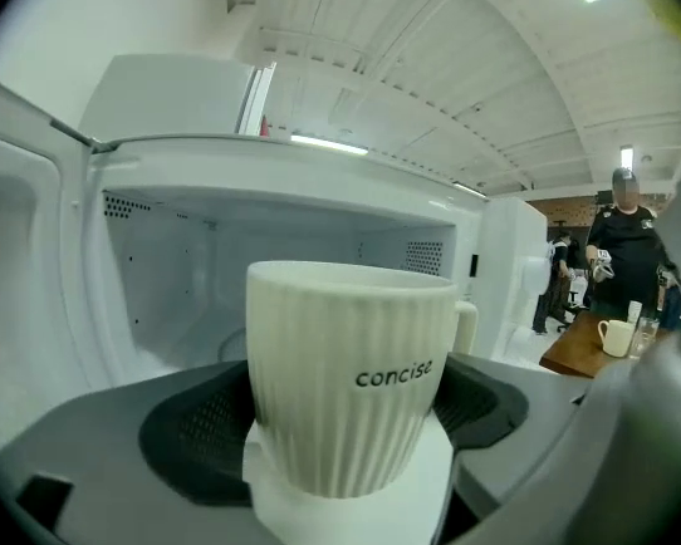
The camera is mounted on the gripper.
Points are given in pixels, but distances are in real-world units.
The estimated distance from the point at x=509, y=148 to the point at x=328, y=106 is 311.1 centimetres.
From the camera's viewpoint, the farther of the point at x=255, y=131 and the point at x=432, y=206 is the point at x=255, y=131.
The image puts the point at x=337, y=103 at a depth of 207.1 centimetres.
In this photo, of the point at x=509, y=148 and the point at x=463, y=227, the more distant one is the point at x=509, y=148.
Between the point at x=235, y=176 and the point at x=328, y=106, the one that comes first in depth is the point at x=235, y=176.
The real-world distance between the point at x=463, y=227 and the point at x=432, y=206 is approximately 4.1 centimetres.
